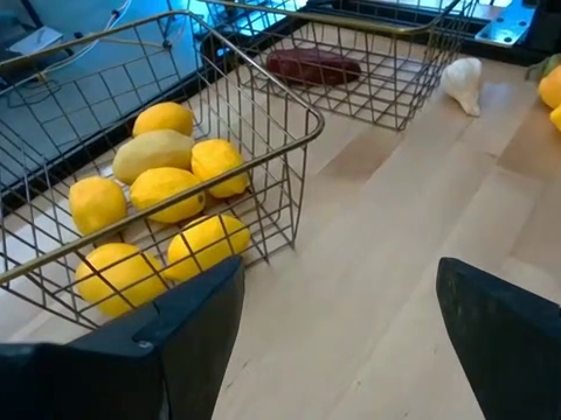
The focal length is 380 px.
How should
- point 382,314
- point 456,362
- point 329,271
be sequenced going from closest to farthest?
point 456,362
point 382,314
point 329,271

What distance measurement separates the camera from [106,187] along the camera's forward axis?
0.346 meters

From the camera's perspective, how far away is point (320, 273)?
30.8cm

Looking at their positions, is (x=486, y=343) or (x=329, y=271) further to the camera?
(x=329, y=271)

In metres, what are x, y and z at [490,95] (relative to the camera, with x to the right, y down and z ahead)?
(0.252, -0.138, 0.440)

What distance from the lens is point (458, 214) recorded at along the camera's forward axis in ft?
1.076

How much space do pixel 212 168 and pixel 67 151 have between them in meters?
0.222

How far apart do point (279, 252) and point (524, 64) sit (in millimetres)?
413

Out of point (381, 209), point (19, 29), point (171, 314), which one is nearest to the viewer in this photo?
point (171, 314)

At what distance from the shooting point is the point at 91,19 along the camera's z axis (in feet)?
9.165

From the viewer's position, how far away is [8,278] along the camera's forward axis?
0.185 metres

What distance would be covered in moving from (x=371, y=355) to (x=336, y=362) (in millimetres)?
25

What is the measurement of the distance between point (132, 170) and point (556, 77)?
1.447 ft

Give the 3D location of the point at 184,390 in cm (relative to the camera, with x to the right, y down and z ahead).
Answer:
(-1.8, 3.3, 7.0)

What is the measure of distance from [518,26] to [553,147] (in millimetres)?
236

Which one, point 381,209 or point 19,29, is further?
point 19,29

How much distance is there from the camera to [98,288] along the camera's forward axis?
27.6 centimetres

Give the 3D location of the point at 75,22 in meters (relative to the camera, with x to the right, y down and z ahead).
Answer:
(-1.458, -1.336, 2.763)

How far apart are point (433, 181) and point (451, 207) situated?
0.036 metres

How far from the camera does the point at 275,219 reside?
35.6cm

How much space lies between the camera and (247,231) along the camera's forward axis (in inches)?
12.13

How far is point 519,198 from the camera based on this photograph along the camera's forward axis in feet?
1.080

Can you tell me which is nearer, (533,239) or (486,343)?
(486,343)
